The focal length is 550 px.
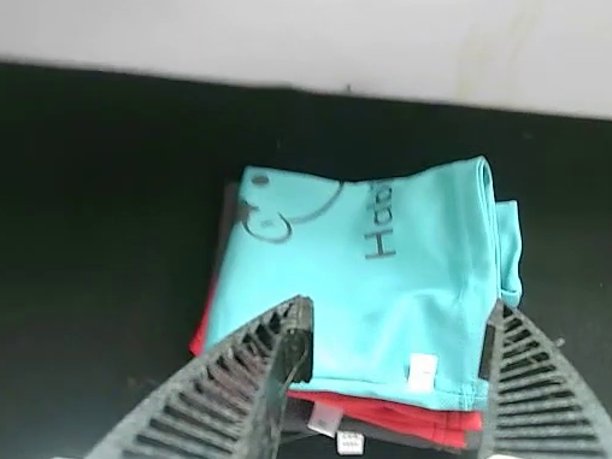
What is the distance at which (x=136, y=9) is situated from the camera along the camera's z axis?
36.2 centimetres

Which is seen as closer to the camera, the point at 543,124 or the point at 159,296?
the point at 159,296

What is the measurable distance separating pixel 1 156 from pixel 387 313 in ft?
0.884

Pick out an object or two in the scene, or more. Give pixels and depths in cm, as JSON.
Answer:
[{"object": "teal shirt", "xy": [358, 271], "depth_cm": 32.8}, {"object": "red shirt", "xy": [395, 421], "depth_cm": 29.1}]

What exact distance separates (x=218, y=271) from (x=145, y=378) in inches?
2.97

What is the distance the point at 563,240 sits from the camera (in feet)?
1.296

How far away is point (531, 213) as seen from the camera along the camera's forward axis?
1.317 feet

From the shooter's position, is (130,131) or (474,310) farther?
(130,131)

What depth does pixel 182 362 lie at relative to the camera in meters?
0.327

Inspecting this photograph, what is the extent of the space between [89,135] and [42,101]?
0.043 meters

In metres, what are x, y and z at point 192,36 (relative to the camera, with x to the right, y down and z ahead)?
(-0.078, -0.133, 0.382)

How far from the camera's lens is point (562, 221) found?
0.402 m

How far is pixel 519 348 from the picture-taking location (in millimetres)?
107

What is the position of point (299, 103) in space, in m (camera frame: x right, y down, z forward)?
(-0.005, -0.097, 0.417)

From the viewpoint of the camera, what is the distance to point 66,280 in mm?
338

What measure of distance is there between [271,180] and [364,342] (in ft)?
0.404

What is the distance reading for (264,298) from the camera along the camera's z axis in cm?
30.2
